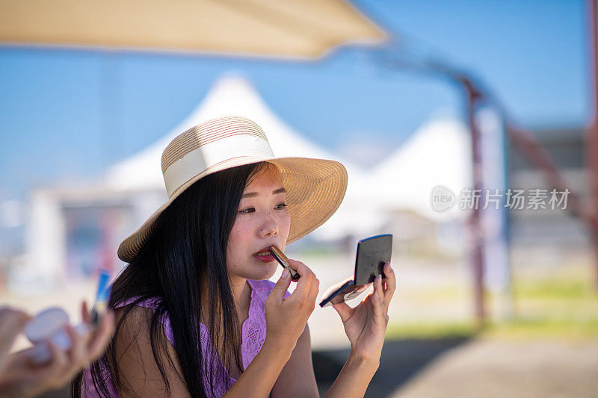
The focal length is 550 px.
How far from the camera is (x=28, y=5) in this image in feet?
10.4

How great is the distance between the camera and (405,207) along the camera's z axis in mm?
8047

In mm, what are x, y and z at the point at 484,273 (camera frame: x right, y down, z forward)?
(1860, 749, 5547)

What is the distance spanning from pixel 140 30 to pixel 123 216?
20.5ft

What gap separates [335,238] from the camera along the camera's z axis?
11.8 meters

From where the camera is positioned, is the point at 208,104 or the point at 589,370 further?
the point at 208,104

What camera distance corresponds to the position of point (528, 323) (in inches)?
205

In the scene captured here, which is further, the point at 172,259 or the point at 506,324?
the point at 506,324

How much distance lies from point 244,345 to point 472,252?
445 cm

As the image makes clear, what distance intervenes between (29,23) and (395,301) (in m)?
5.54

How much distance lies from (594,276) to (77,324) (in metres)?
7.05

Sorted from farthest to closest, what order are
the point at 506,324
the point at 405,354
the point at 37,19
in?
the point at 506,324
the point at 405,354
the point at 37,19

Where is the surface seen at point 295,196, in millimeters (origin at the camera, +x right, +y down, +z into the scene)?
(-11, -7, 1788)

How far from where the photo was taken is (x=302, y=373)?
5.07ft

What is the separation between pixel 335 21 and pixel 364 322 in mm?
3083

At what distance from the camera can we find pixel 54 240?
950 cm

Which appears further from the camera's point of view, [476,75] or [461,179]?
[461,179]

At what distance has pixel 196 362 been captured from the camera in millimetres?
1322

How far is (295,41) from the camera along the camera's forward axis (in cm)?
445

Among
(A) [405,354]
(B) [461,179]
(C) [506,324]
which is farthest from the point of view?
(B) [461,179]

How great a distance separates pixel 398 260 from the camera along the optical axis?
11.1 metres

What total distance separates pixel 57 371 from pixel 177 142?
820 millimetres

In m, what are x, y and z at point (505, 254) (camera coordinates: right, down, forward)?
(2.18, 0.58, 5.85)
